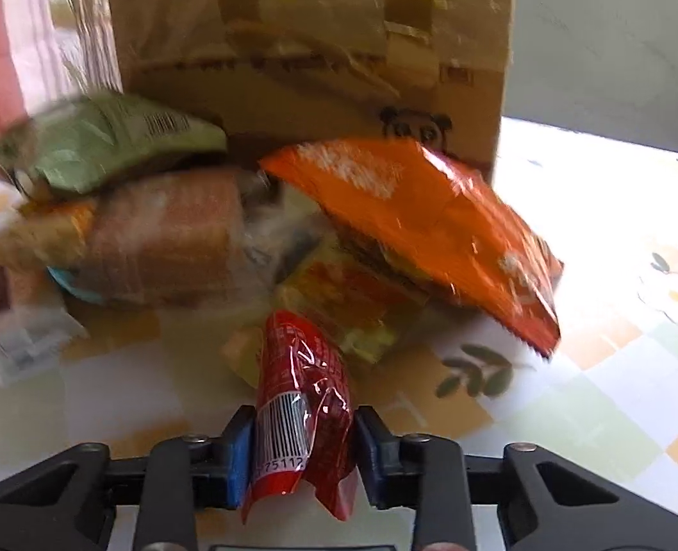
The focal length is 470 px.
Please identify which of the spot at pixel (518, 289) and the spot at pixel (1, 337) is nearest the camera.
the spot at pixel (518, 289)
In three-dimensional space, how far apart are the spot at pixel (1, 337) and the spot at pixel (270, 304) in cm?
roughly 14.2 centimeters
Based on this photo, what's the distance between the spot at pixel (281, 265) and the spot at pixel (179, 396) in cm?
roughly 8.2 centimeters
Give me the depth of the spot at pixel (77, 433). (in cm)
roughly 17.1 centimeters
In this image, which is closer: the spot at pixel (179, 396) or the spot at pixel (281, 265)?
the spot at pixel (179, 396)
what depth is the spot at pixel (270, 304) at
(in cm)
roughly 23.4 centimeters
